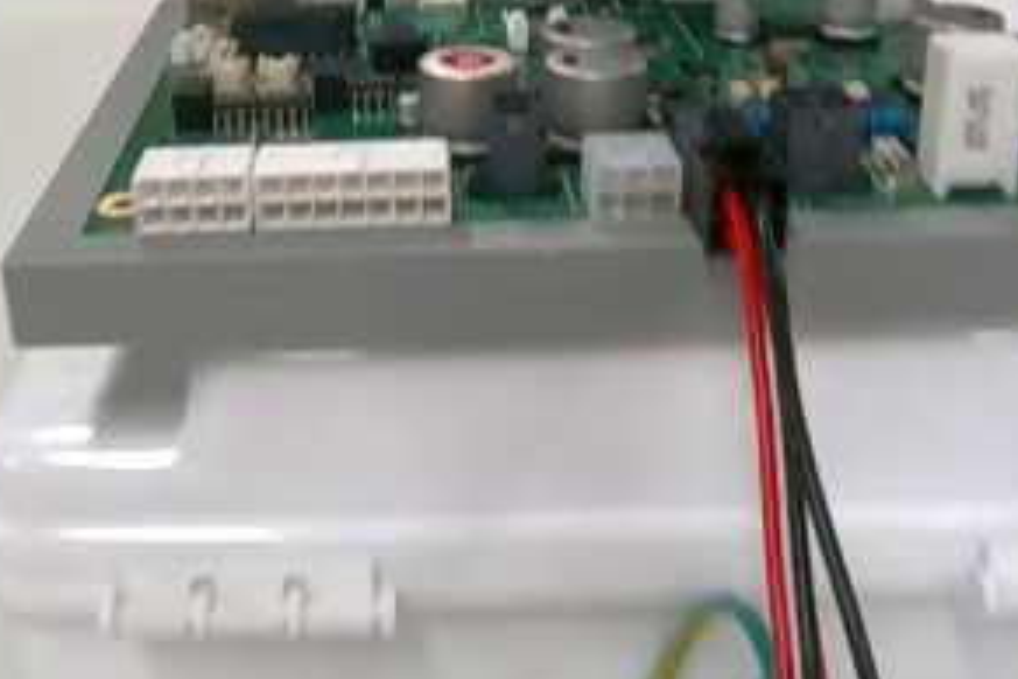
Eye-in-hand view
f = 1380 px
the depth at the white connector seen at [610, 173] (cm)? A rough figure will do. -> The camera sees the white connector seen at [610, 173] at a depth of 23 centimeters.
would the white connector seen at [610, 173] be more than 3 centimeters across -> no
